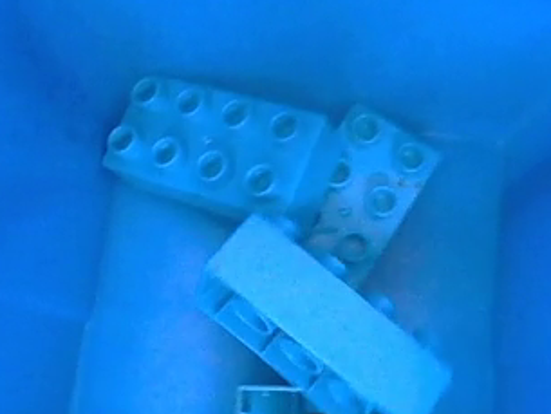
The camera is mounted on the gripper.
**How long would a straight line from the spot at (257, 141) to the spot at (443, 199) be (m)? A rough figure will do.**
0.07 metres.

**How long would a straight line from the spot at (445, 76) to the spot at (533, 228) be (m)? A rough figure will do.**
0.05 metres.

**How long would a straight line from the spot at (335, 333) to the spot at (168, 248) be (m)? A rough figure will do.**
0.08 metres.

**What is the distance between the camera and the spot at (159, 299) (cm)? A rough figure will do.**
23 centimetres.

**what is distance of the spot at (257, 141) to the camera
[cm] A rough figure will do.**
20 centimetres.

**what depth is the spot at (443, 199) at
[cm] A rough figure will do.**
23 centimetres.

